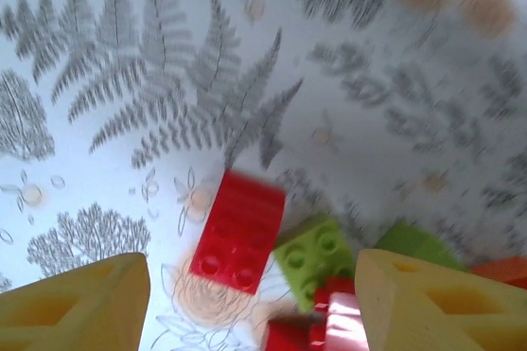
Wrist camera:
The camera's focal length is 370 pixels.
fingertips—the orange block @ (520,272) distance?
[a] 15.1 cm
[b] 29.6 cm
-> a
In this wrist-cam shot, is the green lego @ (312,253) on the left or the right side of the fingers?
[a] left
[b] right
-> b
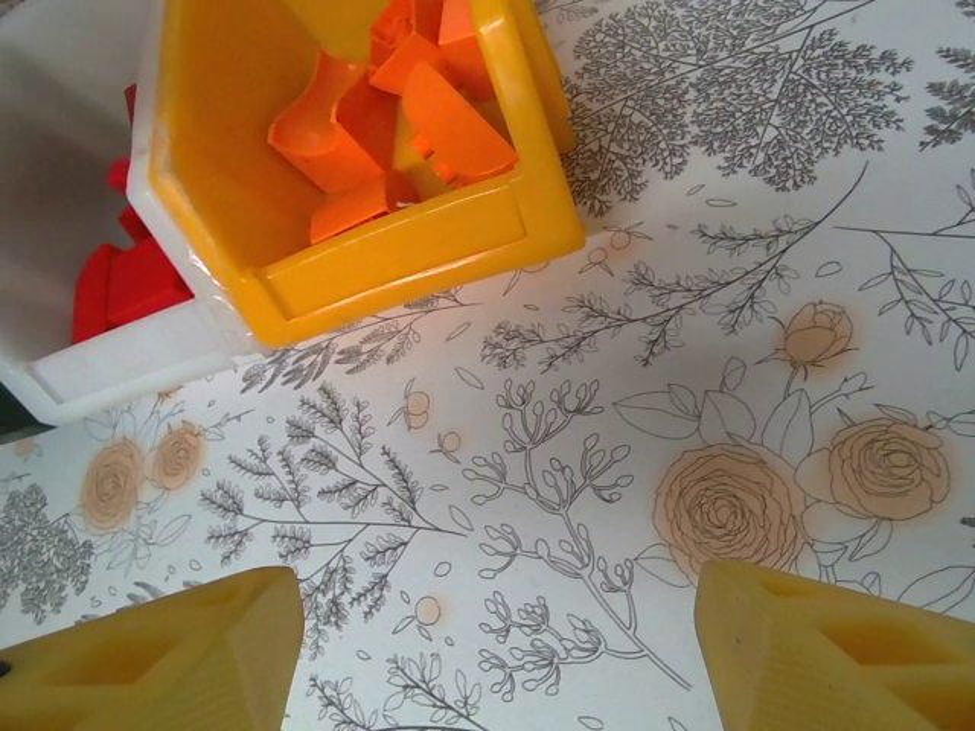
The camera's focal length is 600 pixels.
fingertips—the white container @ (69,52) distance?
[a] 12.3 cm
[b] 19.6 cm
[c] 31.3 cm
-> c
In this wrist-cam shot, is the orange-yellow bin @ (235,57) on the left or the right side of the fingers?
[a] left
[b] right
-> a
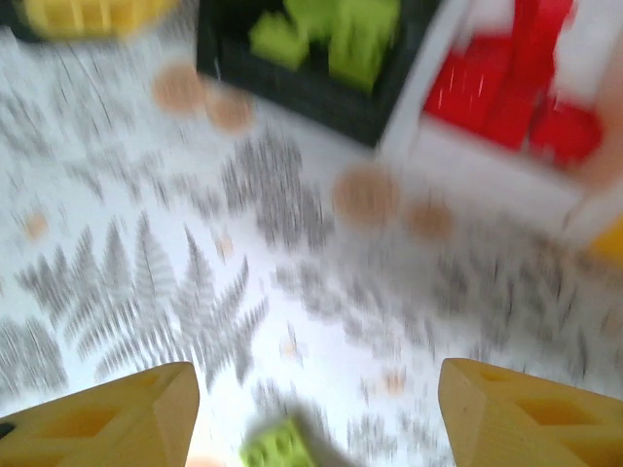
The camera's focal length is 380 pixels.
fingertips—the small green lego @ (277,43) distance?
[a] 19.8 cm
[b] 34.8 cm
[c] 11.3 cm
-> a
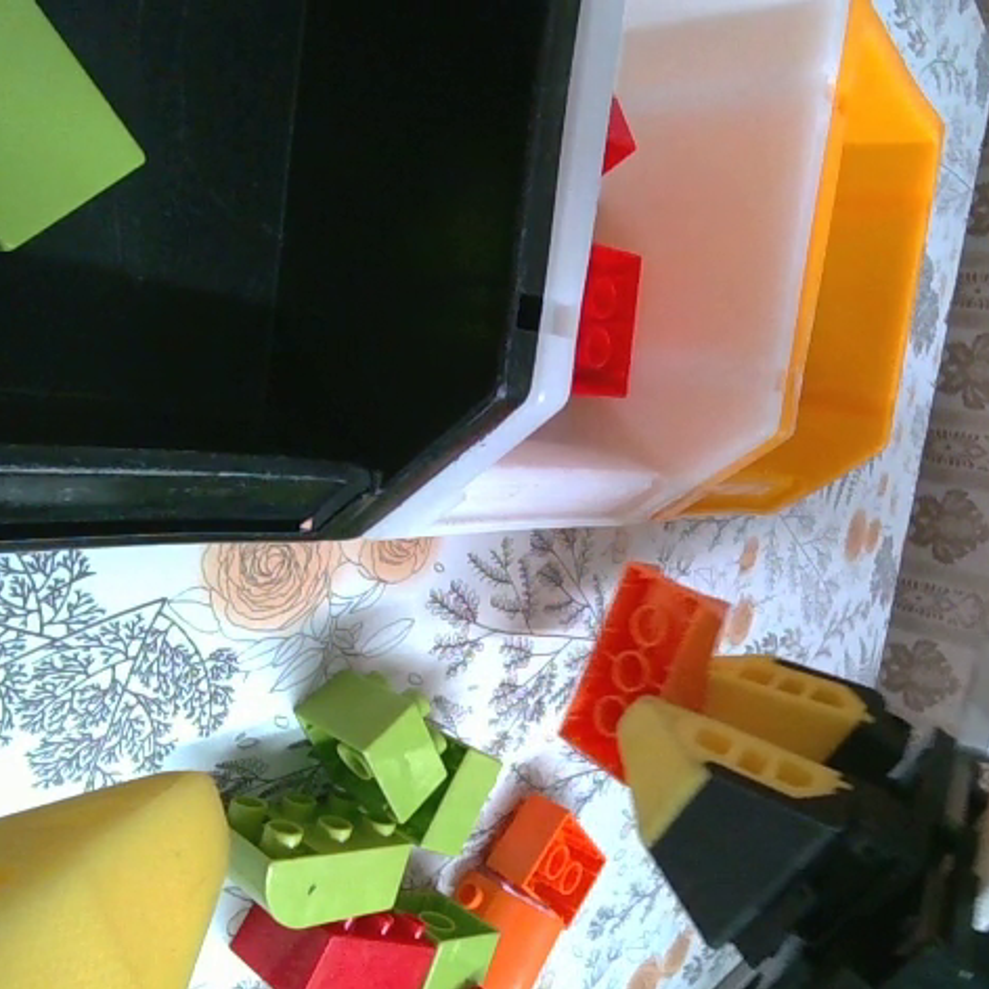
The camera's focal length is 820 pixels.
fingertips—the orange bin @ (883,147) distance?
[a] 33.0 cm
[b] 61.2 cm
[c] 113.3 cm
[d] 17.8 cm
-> a
